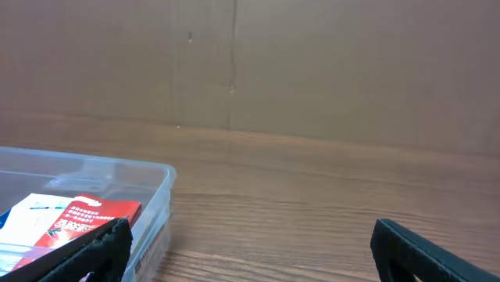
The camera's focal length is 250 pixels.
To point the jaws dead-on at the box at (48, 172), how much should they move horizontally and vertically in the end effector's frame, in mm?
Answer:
253 mm left and 98 mm down
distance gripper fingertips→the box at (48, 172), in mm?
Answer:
~335 mm
